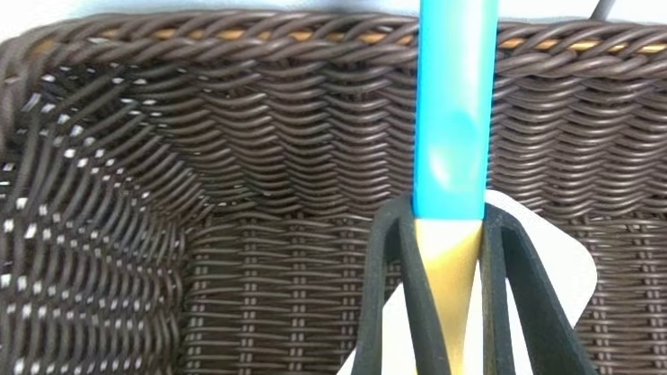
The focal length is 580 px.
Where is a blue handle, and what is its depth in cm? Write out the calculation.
Pixel: (447, 4)
Edge pixels: (419, 62), (493, 66)
Apparent size = √((493 − 419)² + (66 − 62)²) = 74 px
Actual size ≈ 1.4 cm
Depth = focal length × actual size / apparent size = 580 × 1.4 / 74 = 11.0 cm
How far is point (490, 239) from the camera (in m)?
0.117
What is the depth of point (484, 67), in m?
0.112
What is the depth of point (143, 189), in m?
0.221
